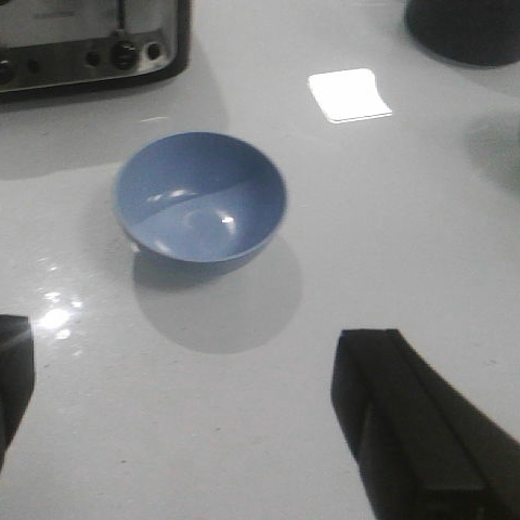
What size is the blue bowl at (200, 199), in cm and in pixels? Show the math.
True size: about 13.0 cm
Edge pixels: (115, 189), (283, 213)
Apparent size = sqrt((283 - 115)^2 + (213 - 189)^2) = 170 px
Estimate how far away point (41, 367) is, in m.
0.37
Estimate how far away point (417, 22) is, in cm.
64.2
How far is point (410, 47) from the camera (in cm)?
64.3
